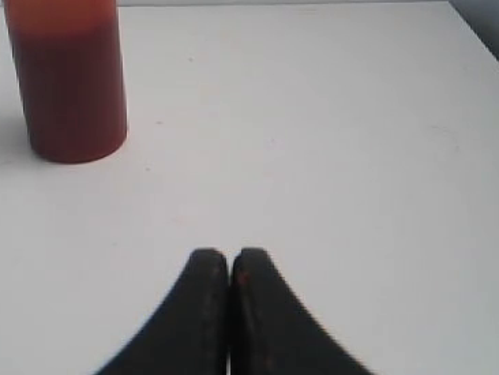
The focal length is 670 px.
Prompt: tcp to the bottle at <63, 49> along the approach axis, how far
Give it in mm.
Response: 337 millimeters

